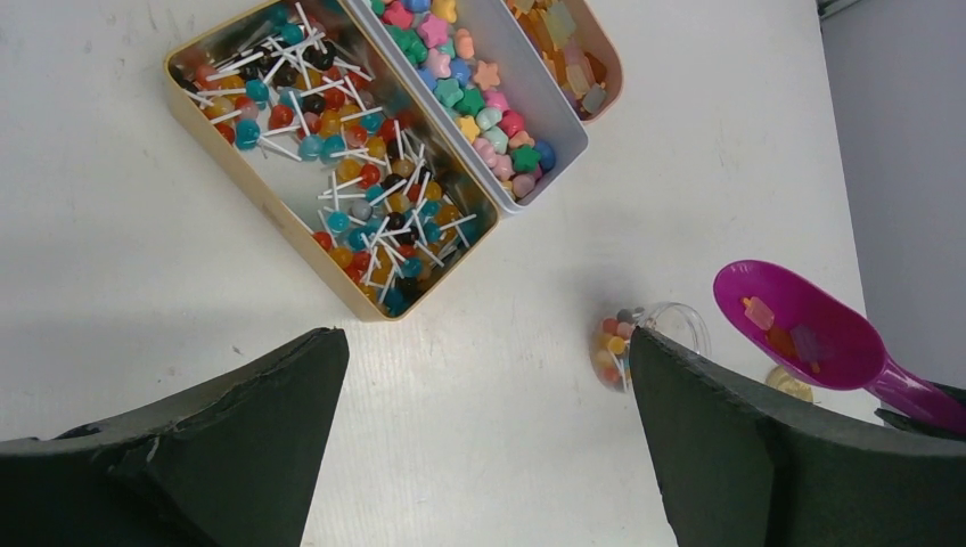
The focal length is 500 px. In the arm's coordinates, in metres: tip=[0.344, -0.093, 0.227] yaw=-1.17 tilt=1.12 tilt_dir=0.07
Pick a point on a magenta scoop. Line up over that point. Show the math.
Magenta scoop: at (857, 365)
Spot straight below the gripper: (314, 343)
Error right in the image ≈ 0.310 m
Error up in the image ≈ -0.013 m
Image right, in the arm's axes = (cos(yaw), sin(yaw)) = (cos(-1.17), sin(-1.17)) = (0.390, -0.921)
Image up, in the arm's axes = (-sin(yaw), cos(yaw)) = (0.921, 0.390)
Move = error right · image right + error up · image up = 0.310 · (0.390, -0.921) + (-0.013) · (0.921, 0.390) = (0.109, -0.291) m
Goal = tip + move = (0.344, -0.093) + (0.109, -0.291) = (0.453, -0.384) m
Distance to move = √(0.109² + (-0.291)²) = 0.311 m
Lined up to begin with (within 0.02 m)? 0.311 ≥ 0.02, so no
